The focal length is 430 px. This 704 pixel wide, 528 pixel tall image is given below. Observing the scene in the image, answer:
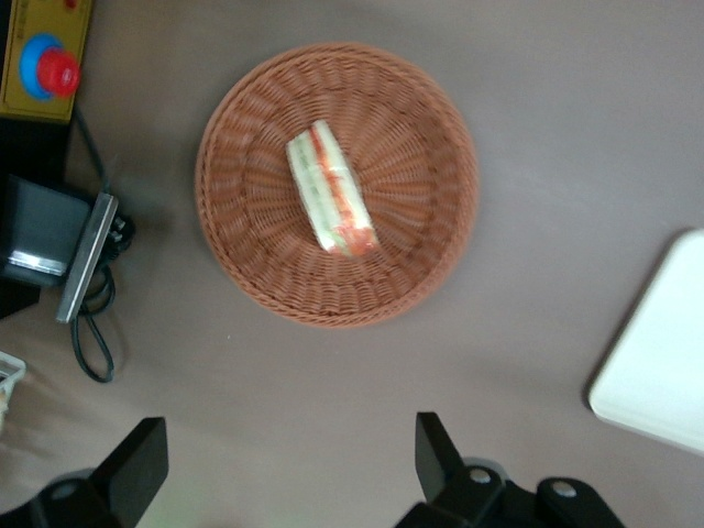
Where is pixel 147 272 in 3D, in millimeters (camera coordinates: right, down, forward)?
(-257, 3, 527)

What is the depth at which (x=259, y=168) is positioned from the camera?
481 millimetres

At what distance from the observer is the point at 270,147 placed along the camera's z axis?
47.6 centimetres

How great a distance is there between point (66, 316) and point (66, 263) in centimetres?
5.7

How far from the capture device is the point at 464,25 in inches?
17.83

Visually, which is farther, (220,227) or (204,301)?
(204,301)

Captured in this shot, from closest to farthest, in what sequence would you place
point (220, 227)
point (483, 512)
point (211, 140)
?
point (483, 512) → point (211, 140) → point (220, 227)

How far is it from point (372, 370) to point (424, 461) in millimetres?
429

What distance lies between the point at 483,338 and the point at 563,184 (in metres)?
0.208

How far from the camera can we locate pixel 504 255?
1.689ft

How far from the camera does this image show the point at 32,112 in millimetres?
430

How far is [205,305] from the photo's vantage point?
0.537 m

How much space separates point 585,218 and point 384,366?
1.000 feet

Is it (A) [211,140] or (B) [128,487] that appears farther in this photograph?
(A) [211,140]

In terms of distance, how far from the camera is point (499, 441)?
1.906ft

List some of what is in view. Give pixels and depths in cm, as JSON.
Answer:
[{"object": "basket", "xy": [436, 252], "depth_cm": 47.6}, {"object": "tray", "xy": [660, 363], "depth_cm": 54.6}, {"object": "sandwich", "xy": [329, 190], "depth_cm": 40.7}]

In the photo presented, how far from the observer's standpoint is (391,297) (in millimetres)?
487

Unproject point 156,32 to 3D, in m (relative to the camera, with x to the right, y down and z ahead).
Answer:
(-0.215, -0.257, 0.458)
